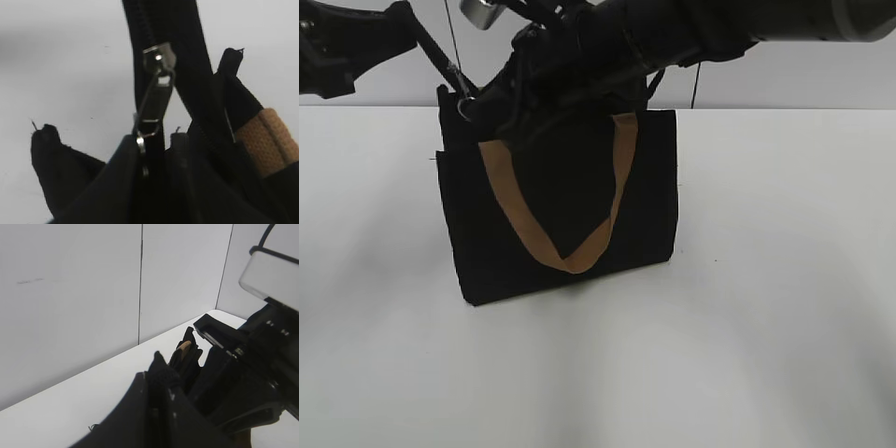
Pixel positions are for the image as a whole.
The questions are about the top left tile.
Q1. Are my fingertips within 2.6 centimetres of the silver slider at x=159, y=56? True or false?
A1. False

